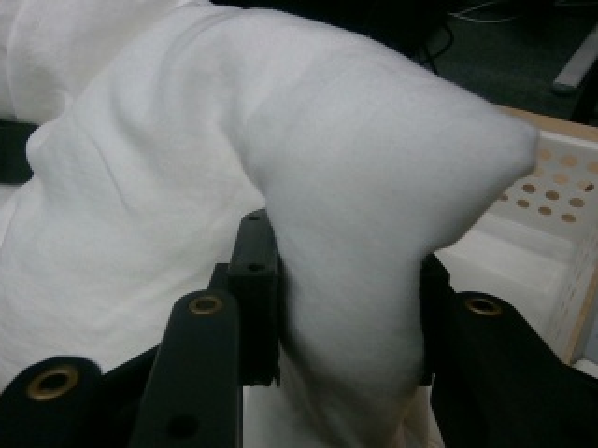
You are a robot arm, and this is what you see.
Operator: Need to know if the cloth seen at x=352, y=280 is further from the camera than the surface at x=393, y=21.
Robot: no
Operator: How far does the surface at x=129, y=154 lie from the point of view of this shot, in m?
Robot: That's 0.127 m.
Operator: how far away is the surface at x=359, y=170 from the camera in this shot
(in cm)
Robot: It's 7.4 cm away.
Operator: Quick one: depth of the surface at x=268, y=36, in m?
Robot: Around 0.096 m.
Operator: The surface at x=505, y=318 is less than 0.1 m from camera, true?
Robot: yes
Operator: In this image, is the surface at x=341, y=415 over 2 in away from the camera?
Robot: yes
